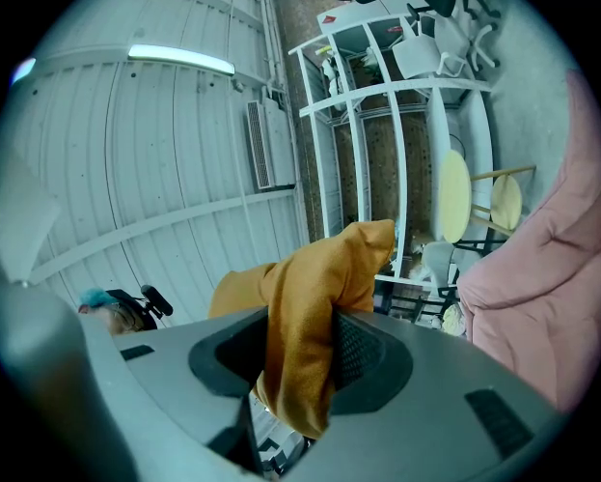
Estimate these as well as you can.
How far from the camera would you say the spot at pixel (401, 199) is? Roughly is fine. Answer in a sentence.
Its depth is about 1.3 m.
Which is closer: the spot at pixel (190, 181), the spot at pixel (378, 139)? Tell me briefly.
The spot at pixel (190, 181), it seems.
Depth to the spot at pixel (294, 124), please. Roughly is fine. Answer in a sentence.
The spot at pixel (294, 124) sits about 2.2 m away.
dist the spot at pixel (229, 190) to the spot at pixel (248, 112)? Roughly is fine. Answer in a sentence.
It's about 1.2 m.
